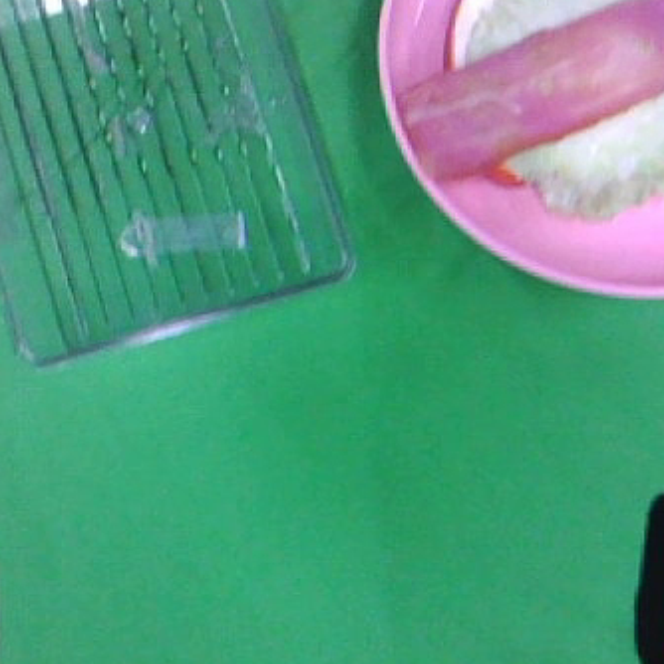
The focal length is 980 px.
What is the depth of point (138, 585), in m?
0.408
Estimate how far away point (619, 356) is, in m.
0.419
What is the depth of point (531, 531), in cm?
41.0
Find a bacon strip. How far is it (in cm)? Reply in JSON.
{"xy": [579, 72], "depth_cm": 40.0}
